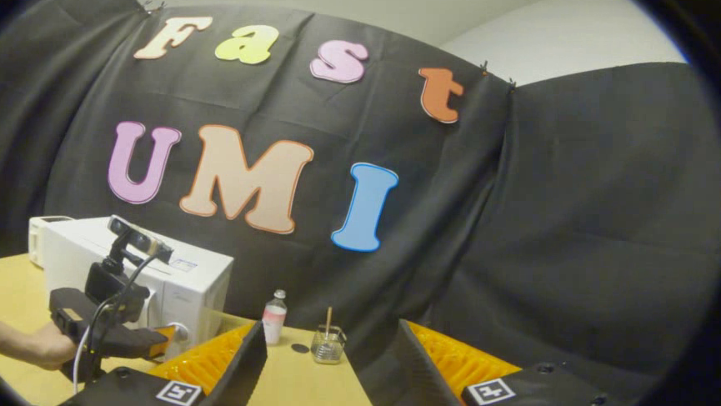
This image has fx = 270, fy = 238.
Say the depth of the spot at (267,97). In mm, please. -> 743 mm
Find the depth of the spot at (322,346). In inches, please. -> 24.5 in
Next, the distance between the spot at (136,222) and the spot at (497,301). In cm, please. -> 115.5 cm
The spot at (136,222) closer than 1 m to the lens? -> yes
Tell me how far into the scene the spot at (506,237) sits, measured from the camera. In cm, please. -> 75.8 cm
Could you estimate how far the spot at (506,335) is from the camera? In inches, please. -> 22.9 in
